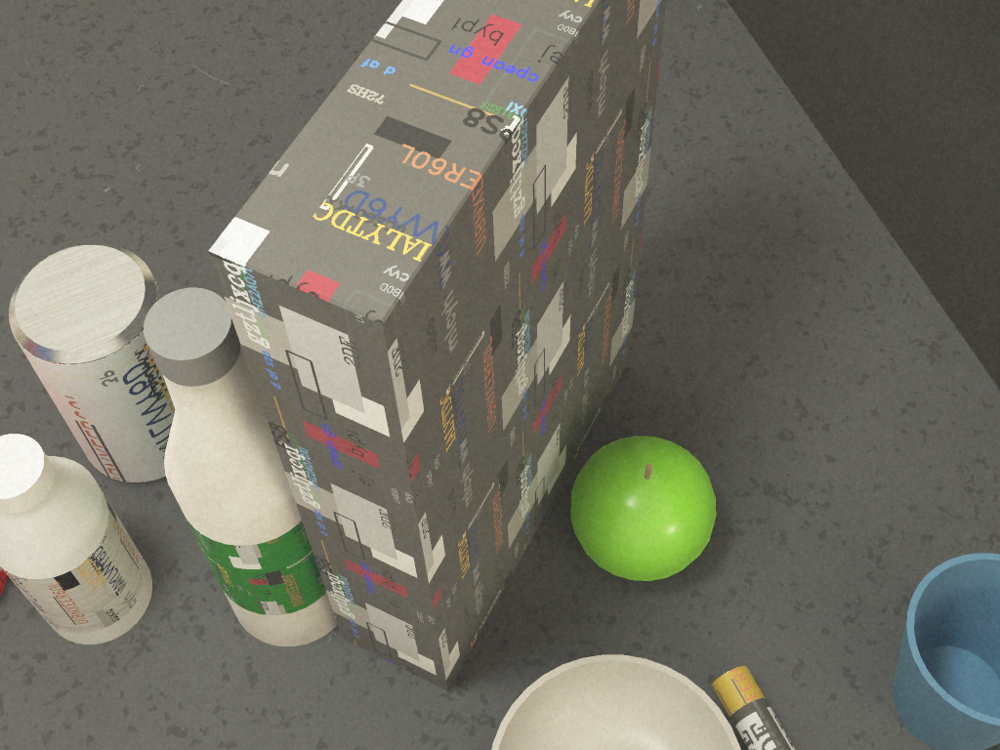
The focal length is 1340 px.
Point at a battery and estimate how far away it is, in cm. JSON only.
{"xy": [750, 711], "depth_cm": 59.9}
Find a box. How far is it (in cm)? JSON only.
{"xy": [447, 299], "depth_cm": 40.7}
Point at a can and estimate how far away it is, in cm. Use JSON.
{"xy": [98, 354], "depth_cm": 58.7}
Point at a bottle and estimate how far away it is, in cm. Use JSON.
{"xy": [233, 473], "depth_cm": 50.7}
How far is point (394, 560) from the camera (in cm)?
51.5
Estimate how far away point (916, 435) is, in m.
0.69
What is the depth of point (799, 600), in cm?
64.6
